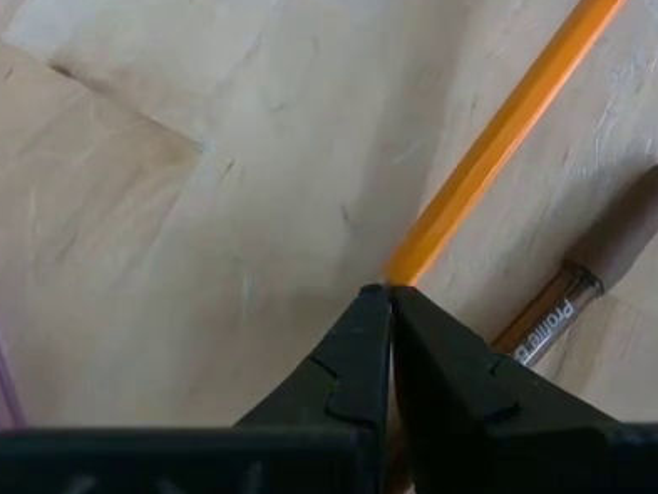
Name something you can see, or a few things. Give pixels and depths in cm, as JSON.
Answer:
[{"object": "brown pencil", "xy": [618, 235], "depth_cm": 11.2}]

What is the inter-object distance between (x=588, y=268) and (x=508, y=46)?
0.051 metres

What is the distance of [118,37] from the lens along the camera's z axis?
0.337 feet

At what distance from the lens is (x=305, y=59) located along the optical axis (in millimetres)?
109

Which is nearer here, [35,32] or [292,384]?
[292,384]

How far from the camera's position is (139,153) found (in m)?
0.103

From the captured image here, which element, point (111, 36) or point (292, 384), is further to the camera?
point (111, 36)

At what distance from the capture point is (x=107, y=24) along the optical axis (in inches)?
4.04

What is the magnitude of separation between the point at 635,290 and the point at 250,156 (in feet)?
0.294

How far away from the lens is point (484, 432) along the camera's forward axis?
2.39 inches

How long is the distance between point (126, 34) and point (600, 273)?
0.105 m

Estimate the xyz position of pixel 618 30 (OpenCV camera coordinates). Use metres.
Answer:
(0.067, -0.050, 0.121)

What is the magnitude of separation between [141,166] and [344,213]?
0.040m

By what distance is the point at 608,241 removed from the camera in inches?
4.43

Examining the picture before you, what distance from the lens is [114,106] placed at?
102mm

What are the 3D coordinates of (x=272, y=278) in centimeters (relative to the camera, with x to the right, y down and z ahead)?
(-1.1, 0.6, 10.6)

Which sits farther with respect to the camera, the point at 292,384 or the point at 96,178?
the point at 96,178

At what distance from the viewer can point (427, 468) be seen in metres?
0.086
